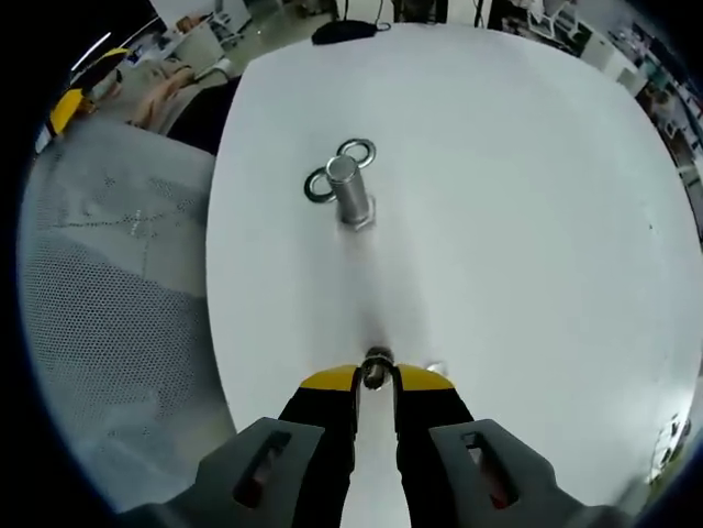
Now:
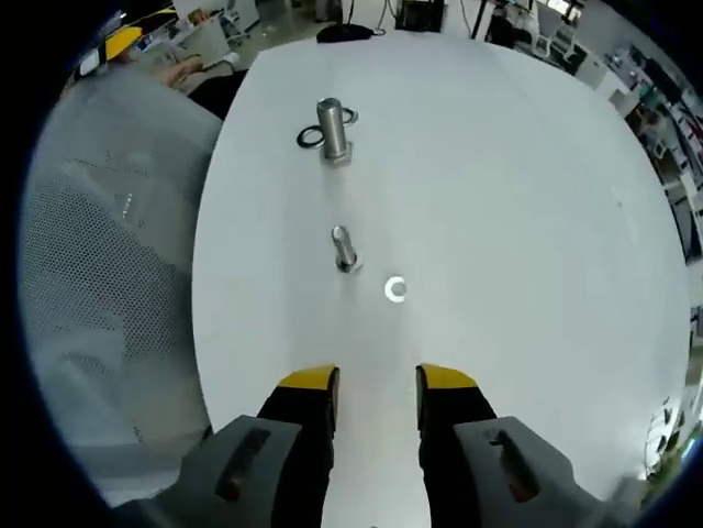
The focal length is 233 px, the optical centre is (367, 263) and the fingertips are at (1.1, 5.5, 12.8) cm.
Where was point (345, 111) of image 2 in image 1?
[360, 147]
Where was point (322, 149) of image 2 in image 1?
[337, 209]
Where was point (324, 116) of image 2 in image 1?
[340, 186]
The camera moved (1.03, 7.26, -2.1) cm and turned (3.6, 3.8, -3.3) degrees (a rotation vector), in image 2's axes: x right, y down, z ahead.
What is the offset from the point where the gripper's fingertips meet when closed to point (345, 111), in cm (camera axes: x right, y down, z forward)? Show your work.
Match in image 1: (360, 147)
Lens distortion: too large to triangulate
Estimated depth ≈ 21.9 cm
Right of the camera ≈ -2.5 cm
Down from the camera ≈ -17.0 cm
Offset = (right, down, depth) - fingertips = (-2.5, -17.0, 21.9) - (1.1, 5.5, 12.8) = (-3.6, -22.5, 9.1) cm
Between the fingers? no
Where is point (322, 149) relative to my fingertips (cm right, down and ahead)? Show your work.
Match in image 1: (337, 209)
Lens distortion: too large to triangulate
Estimated depth ≈ 20.5 cm
Right of the camera ≈ -4.4 cm
Down from the camera ≈ -11.2 cm
Offset = (right, down, depth) - fingertips = (-4.4, -11.2, 20.5) - (1.1, 5.5, 12.8) = (-5.5, -16.7, 7.7) cm
Between the fingers? no
